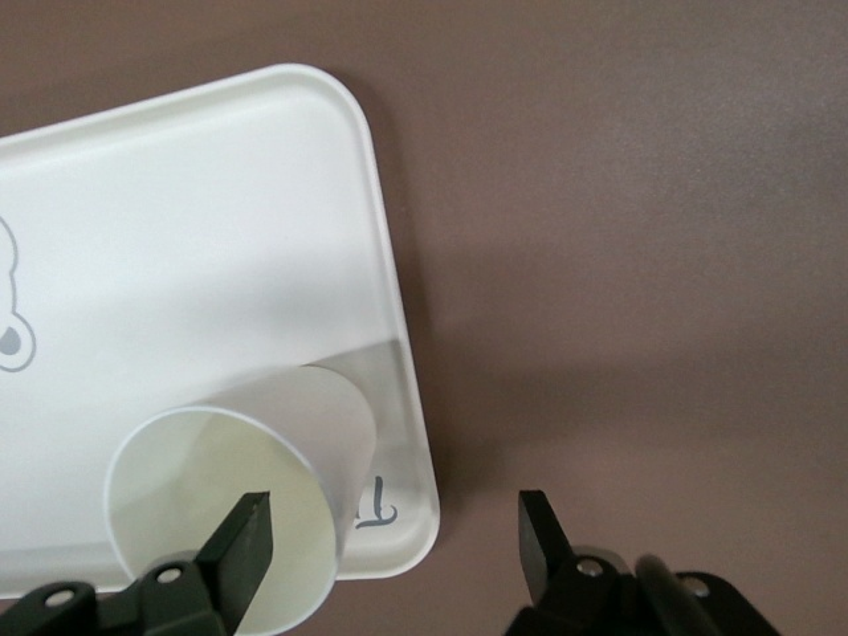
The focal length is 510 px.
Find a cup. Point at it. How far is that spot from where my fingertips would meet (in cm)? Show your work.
Where the fingertips would meet: at (393, 506), depth ≈ 16.4 cm
Cup: at (289, 433), depth ≈ 15.1 cm
Forward = object depth - fingertip depth = 15.1 - 16.4 = -1.3 cm
Right of the fingertips ≈ -3.0 cm
Down from the fingertips ≈ -2.6 cm
Total distance = sqrt(forward^2 + right^2 + down^2) = sqrt((-1.3)^2 + (-3.0)^2 + (-2.6)^2) = 4.2 cm
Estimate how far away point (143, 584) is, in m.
0.106
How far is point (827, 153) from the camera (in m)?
0.186
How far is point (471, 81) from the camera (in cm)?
20.0
